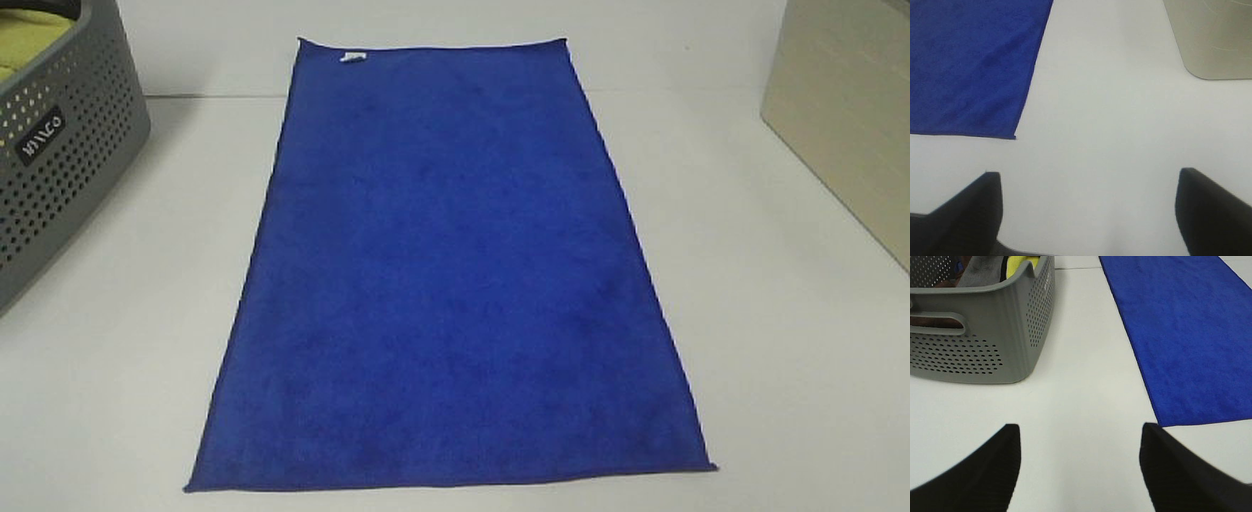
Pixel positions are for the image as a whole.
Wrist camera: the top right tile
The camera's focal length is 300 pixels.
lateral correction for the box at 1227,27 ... Right
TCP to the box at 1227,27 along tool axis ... 0.25 meters
